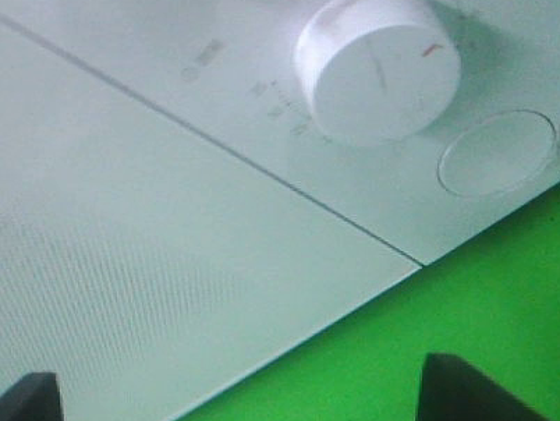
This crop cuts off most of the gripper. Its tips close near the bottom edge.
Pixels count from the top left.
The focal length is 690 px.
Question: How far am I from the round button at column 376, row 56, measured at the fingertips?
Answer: 85 millimetres

